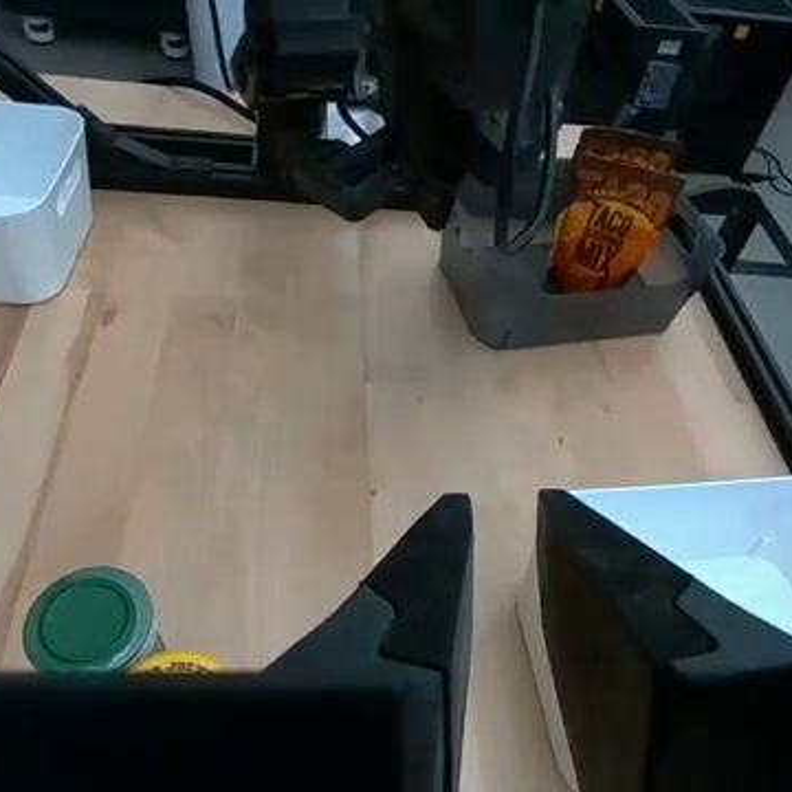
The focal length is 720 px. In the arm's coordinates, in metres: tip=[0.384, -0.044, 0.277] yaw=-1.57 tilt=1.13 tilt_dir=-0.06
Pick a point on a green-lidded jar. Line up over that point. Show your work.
Green-lidded jar: pixel (91, 628)
Going straight down, the gripper lands: below the picture
Error right in the picture ≈ -0.115 m
Error up in the picture ≈ 0.059 m
Picture right, in the arm's axes = (cos(yaw), sin(yaw)) = (cos(-1.57), sin(-1.57)) = (0.001, -1.000)
Picture up, in the arm's axes = (-sin(yaw), cos(yaw)) = (1.000, 0.001)
Move = error right × picture right + error up × picture up = -0.115 × (0.001, -1.000) + 0.059 × (1.000, 0.001) = (0.059, 0.115) m
Target = tip + move = (0.384, -0.044) + (0.059, 0.115) = (0.443, 0.071) m
Length of the move = √(0.059² + 0.115²) = 0.129 m
Already lined up (within 0.02 m)? 0.129 ≥ 0.02, so no
